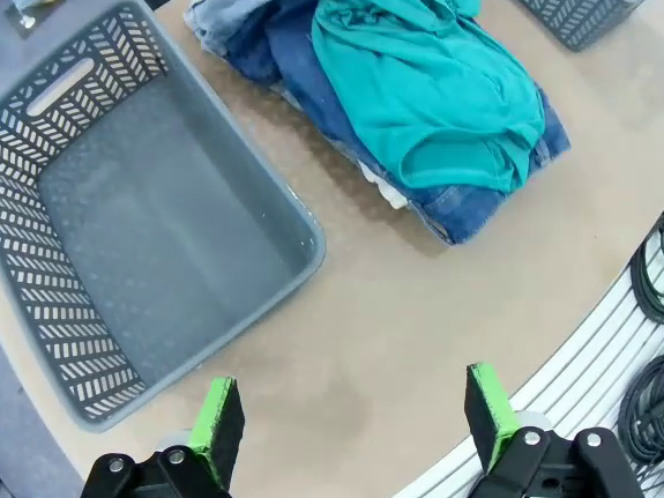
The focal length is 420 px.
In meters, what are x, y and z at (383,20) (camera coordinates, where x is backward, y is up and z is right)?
(-0.335, 0.205, 0.046)

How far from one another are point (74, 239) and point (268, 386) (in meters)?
0.252

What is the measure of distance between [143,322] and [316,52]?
11.72 inches

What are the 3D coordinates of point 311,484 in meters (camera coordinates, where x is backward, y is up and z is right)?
(-0.354, -0.224, -0.021)

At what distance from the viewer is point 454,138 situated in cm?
31.0

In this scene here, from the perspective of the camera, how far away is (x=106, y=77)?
36.0 centimetres

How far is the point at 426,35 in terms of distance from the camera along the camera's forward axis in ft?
1.056

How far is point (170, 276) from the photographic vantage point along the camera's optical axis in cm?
38.0

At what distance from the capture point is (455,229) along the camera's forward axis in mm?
326

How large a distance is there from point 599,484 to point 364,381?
1.021ft

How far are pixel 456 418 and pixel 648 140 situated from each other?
424 mm

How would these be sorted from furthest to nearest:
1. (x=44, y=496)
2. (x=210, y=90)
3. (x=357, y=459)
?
1. (x=44, y=496)
2. (x=357, y=459)
3. (x=210, y=90)

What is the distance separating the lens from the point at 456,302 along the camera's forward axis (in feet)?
1.259

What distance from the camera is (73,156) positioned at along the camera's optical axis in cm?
39.6

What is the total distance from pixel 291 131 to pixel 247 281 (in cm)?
15.5

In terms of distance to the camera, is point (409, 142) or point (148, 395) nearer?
point (148, 395)

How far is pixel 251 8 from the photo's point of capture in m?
0.345

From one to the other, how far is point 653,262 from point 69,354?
2.539 ft

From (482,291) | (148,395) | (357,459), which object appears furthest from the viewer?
(482,291)

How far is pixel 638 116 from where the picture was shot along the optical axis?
423 millimetres

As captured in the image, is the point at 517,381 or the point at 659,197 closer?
the point at 517,381

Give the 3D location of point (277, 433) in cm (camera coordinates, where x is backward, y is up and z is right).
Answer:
(-36.2, -17.2, -5.1)

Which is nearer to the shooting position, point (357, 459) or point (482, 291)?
point (357, 459)
